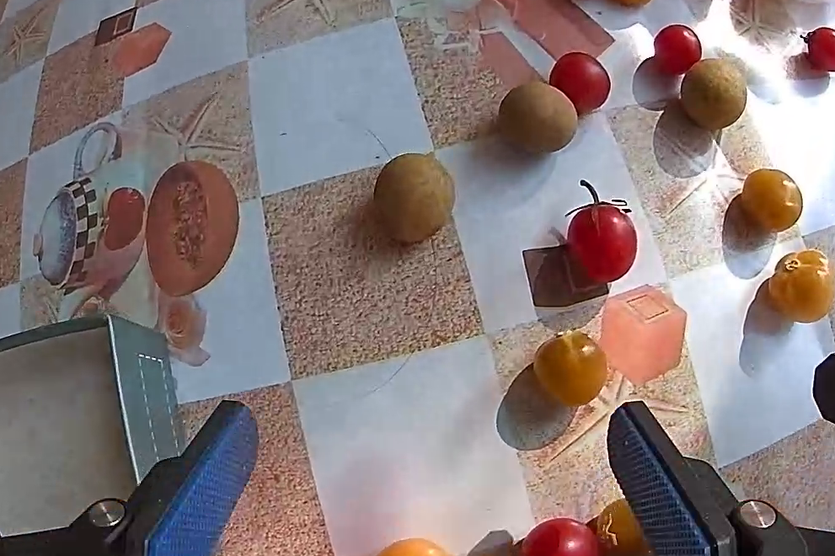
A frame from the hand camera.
the brown fruit @ (536, 114) camera depth ... 0.157 metres.
the small orange tomato @ (803, 286) camera depth ... 0.138 metres.
estimated width of the brown fruit @ (536, 114) ... 0.025 metres.
measured distance the small orange tomato @ (803, 286) to the brown fruit @ (536, 114) ... 0.105 metres.
